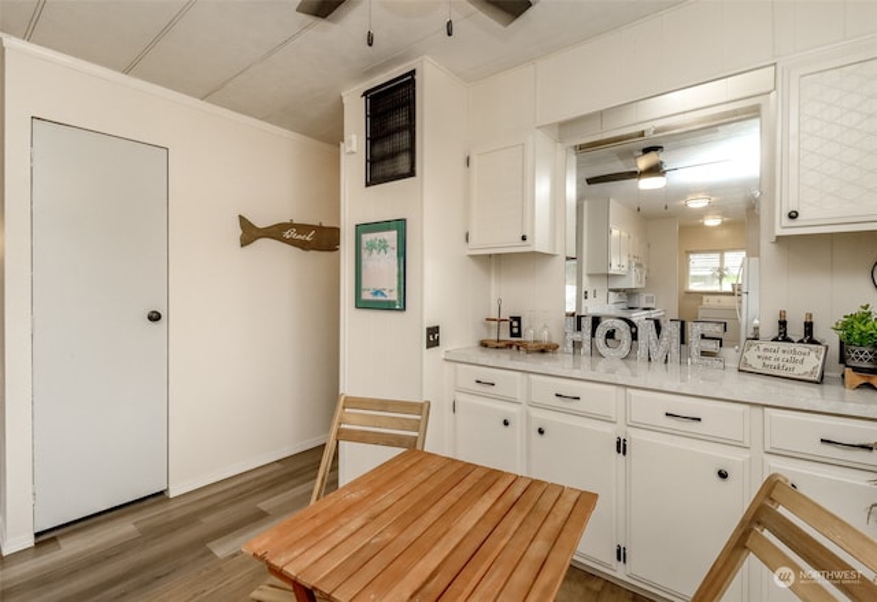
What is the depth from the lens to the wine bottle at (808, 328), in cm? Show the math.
Edge pixels: (809, 312), (809, 344)
Real size parallel to the image plane ≈ 13.4 cm
Size in the image = 344 - 312 = 32 px
Focal length ≈ 410 px
Distance from the camera = focal length × real size / size in the image = 410 × 13.4 / 32 = 171.7 cm
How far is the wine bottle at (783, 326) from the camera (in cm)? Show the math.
Edge pixels: (782, 309), (782, 342)
Real size parallel to the image plane ≈ 14.1 cm
Size in the image = 342 - 309 = 33 px
Distance from the camera = focal length × real size / size in the image = 410 × 14.1 / 33 = 175.2 cm
